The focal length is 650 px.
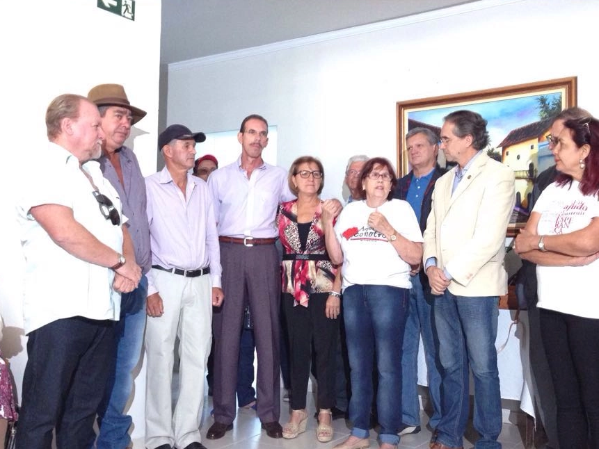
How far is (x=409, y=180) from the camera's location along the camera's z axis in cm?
397

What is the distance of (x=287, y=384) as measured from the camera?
14.3 ft

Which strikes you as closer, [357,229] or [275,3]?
[357,229]

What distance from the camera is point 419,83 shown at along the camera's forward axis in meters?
4.98

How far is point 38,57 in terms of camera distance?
10.9 ft

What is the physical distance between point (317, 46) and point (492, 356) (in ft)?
11.2

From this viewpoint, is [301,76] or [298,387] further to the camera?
[301,76]

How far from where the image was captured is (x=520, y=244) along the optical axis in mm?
2695

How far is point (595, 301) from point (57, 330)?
197 centimetres

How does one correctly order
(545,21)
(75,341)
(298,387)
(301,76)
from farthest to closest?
(301,76)
(545,21)
(298,387)
(75,341)

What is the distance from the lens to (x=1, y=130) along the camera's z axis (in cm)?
335

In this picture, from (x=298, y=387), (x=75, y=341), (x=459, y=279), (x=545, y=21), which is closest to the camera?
(x=75, y=341)

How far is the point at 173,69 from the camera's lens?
6.48 m

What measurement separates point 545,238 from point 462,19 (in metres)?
2.73

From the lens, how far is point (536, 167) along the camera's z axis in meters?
4.42

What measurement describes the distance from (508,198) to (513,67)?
193cm

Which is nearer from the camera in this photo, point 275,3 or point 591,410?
point 591,410

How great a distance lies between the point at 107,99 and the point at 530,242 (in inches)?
77.0

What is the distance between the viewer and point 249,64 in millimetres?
5954

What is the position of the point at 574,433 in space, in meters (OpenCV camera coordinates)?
(1.10, 0.84, 2.56)

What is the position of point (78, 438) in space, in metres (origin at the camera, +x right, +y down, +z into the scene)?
(-0.82, 0.80, 2.44)

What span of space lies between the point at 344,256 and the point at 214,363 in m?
1.01

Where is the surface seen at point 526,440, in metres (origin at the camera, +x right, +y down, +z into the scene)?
(1.22, 1.16, 3.44)
